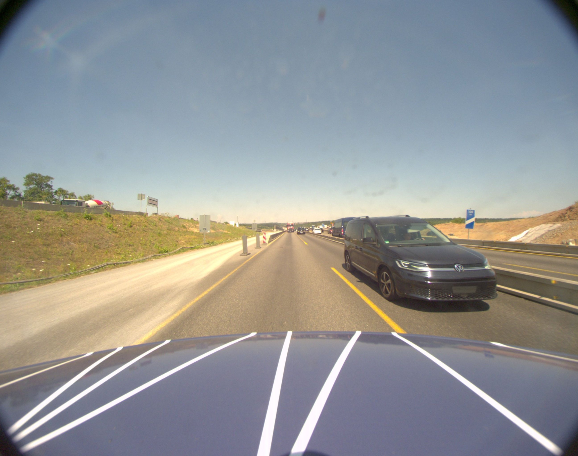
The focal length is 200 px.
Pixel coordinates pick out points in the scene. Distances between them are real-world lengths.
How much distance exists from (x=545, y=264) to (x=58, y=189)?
109 meters

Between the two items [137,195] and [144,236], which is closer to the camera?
[144,236]

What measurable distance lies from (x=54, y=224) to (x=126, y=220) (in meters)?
6.57

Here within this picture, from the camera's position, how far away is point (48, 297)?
565 cm

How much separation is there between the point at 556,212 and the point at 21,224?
238ft

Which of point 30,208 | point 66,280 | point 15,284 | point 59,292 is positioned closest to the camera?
point 59,292

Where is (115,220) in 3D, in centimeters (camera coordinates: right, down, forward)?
(-1574, -92, 1832)

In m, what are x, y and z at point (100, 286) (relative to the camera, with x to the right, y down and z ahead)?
(-6.29, 1.85, 6.73)

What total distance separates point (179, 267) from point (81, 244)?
27.7 feet

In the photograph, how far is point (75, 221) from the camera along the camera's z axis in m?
14.3

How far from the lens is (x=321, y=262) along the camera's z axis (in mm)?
9687

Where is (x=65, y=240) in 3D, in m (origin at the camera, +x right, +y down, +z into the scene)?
(-13.57, 0.60, 12.25)

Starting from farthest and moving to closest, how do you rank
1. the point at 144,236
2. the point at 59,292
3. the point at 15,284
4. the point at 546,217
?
the point at 546,217 → the point at 144,236 → the point at 15,284 → the point at 59,292

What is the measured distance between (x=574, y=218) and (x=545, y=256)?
122 ft

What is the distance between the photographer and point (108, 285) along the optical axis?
6.71m

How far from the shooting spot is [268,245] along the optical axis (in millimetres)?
19671

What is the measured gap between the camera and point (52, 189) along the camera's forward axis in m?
66.2

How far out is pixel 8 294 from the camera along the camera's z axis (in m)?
6.11

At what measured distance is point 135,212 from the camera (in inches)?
868

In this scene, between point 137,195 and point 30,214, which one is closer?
point 30,214

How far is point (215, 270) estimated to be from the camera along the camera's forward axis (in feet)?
28.1

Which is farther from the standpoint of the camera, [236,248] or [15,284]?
[236,248]

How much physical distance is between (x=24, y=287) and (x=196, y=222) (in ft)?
101
